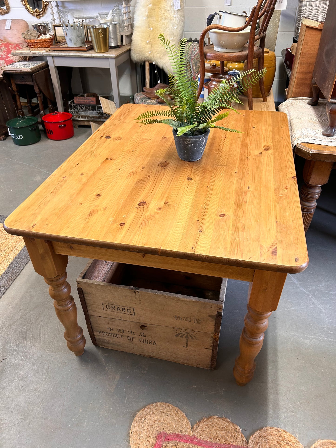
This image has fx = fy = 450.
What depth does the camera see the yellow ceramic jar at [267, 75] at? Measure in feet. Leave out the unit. 10.8
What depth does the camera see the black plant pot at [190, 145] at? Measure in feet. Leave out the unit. 6.3
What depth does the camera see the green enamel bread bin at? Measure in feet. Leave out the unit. 11.7
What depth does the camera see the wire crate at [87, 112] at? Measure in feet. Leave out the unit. 12.8
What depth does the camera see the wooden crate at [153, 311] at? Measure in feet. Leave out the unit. 6.1
